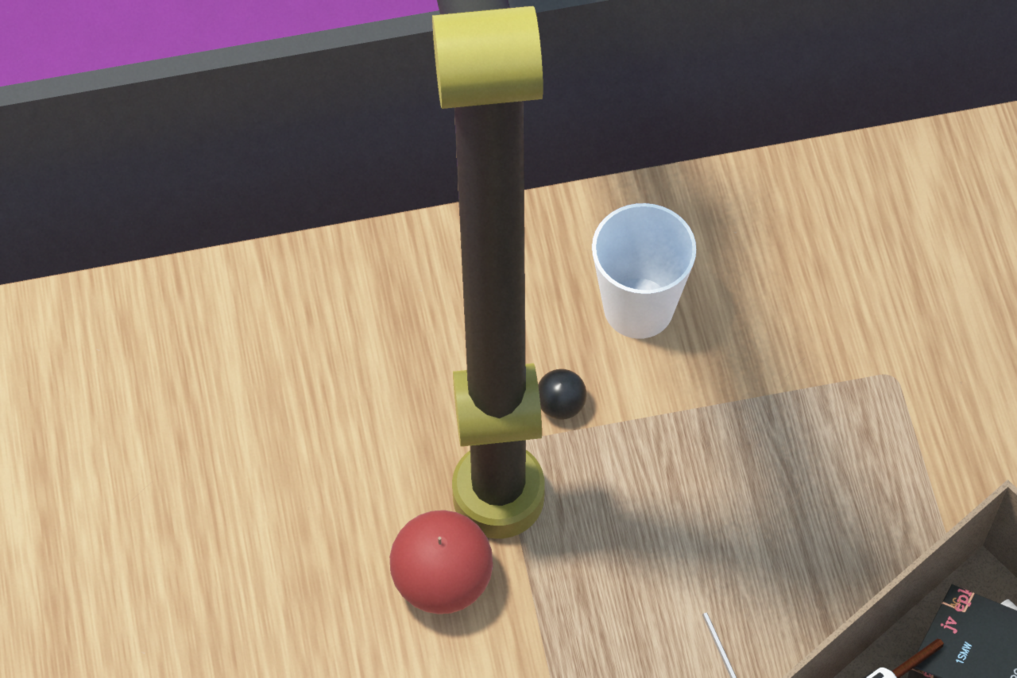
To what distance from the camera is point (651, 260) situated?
2.11m

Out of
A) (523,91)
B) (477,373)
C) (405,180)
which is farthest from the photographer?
(405,180)

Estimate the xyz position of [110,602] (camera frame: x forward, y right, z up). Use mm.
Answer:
(2002, -324, -214)

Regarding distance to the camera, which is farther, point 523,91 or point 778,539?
point 778,539

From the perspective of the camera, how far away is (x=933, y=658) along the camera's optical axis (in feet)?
6.21

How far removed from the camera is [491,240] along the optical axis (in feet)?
5.44

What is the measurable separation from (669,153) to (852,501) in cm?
48.4

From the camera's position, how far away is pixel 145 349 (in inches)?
83.09

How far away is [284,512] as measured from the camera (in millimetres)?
2039

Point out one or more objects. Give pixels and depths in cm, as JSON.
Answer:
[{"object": "ball", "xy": [562, 394], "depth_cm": 204.4}]

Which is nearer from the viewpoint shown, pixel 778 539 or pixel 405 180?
pixel 778 539

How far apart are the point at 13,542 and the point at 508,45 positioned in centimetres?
75.3

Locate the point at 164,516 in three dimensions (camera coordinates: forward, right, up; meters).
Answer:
(2.038, -0.285, -0.147)

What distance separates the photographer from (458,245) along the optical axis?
215.8 cm

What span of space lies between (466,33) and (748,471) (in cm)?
67.0

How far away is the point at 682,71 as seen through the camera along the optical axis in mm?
2262

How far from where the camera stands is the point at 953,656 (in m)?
1.89

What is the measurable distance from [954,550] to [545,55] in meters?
0.58
